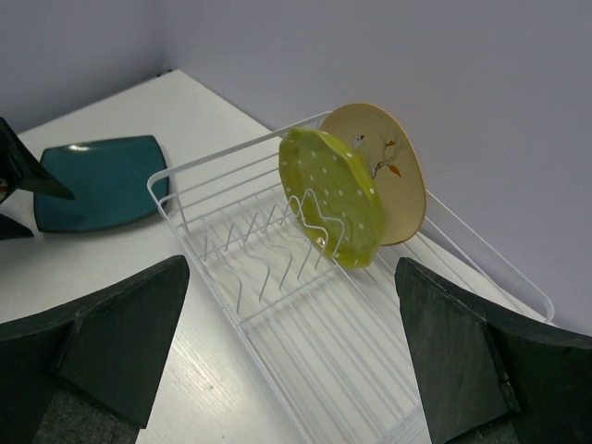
From the lens, the lime-green plate at pixel (x=338, y=198) is about 44.8 cm away.
From the lens, the spot at pixel (x=339, y=108) is about 47.3 cm away.
From the lens, the spot at pixel (x=401, y=90) is about 46.5 cm away.
From the lens, the beige plate at pixel (x=400, y=162) is about 44.5 cm away.
